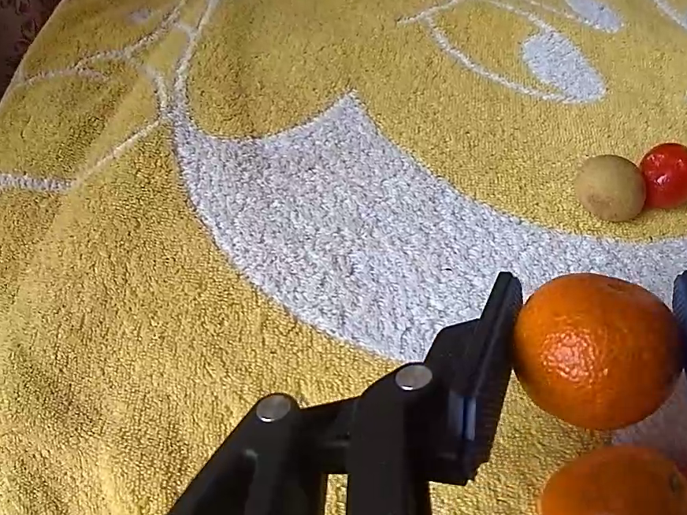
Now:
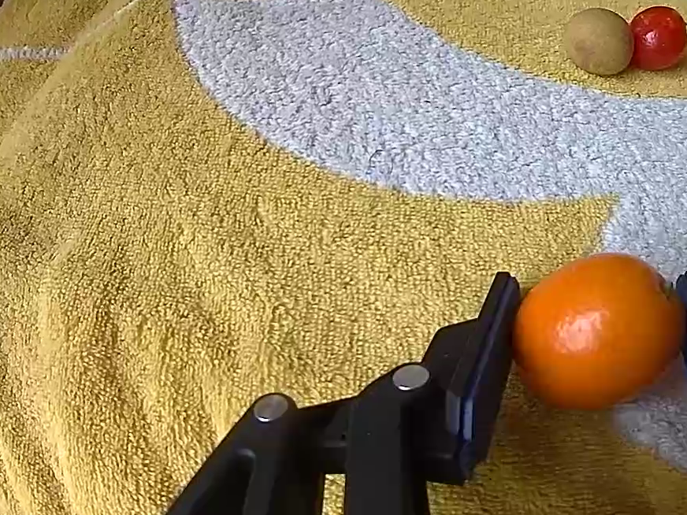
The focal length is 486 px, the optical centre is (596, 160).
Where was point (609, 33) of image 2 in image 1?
[622, 184]
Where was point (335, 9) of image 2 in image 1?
[342, 154]
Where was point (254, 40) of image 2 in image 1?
[265, 195]
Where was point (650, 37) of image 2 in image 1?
[661, 181]
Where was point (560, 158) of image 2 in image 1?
hidden
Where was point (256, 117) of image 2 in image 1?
[281, 290]
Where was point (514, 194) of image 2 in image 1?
hidden
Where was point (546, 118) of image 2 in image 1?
hidden
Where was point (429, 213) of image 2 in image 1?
hidden
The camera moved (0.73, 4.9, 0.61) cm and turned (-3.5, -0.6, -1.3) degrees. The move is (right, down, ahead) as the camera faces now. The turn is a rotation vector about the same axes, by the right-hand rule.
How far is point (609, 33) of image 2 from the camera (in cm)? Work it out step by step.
In image 1: (622, 184)
Lens distortion: small
With the camera's turn undone = (622, 184) rotated by (3.5, 0.6, 1.3) degrees = (627, 155)
Parallax in y = 155 - 33 = 122 px
Pixels from centre = 155 - 160 = -5 px
Depth = (focal length · move down - pixels from centre · move ahead) / parallax = (486 · 4.9 - (-5) · 0.61) / 122 = (2381.4 - (-3.05)) / 122 = 2384.45 / 122 = 19.5 cm
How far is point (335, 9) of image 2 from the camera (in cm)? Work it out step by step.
In image 1: (342, 154)
Lens distortion: too large to triangulate
Depth ≈ 18.0 cm
